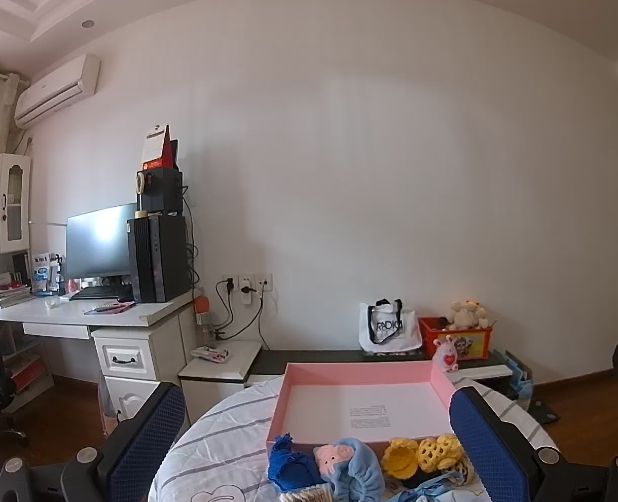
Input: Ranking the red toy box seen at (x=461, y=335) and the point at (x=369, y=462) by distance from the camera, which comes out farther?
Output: The red toy box seen at (x=461, y=335).
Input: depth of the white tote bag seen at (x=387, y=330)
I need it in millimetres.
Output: Around 1272 mm.
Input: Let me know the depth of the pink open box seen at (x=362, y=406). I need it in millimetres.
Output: Around 419 mm.
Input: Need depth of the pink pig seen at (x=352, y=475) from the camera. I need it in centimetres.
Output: Around 23.4 cm.
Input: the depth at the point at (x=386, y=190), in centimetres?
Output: Around 143.4 cm.
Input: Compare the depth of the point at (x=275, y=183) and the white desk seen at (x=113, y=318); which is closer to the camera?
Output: The white desk seen at (x=113, y=318).
